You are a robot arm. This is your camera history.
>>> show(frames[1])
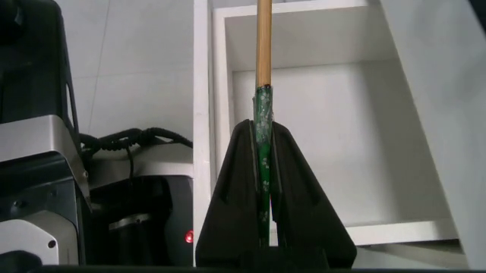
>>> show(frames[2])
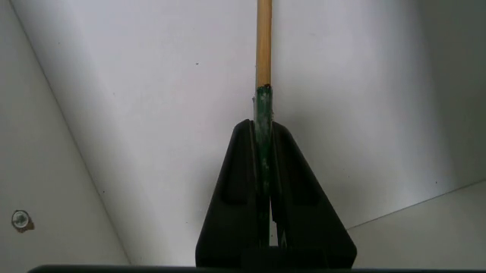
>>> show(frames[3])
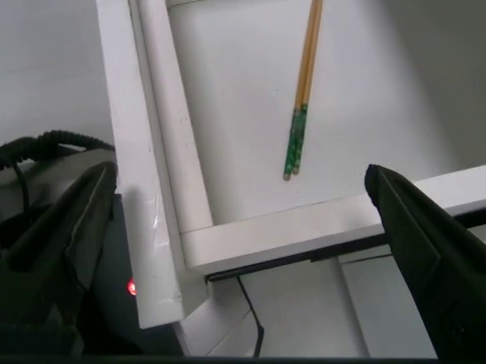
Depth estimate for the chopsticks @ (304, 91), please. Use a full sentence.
The chopsticks @ (304, 91) have a depth from the camera of 14.6 in.

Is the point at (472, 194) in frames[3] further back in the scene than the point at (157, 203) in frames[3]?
Yes

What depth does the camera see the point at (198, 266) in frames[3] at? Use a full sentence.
Looking through the camera, the point at (198, 266) in frames[3] is about 6.9 in away.

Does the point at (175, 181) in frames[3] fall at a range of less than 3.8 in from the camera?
No

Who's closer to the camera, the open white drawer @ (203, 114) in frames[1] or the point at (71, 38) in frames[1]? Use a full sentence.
Between the open white drawer @ (203, 114) in frames[1] and the point at (71, 38) in frames[1], the lens is nearest to the open white drawer @ (203, 114) in frames[1].

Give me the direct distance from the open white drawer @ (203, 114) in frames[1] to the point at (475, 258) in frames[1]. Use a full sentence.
Between the open white drawer @ (203, 114) in frames[1] and the point at (475, 258) in frames[1], the distance is 10.4 in.

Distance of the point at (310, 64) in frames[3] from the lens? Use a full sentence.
The distance from the camera to the point at (310, 64) in frames[3] comes out to 15.1 in.

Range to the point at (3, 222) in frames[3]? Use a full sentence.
The distance from the camera to the point at (3, 222) in frames[3] is 17.7 in.

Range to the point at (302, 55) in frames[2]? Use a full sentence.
The range from the camera to the point at (302, 55) in frames[2] is 6.8 in.

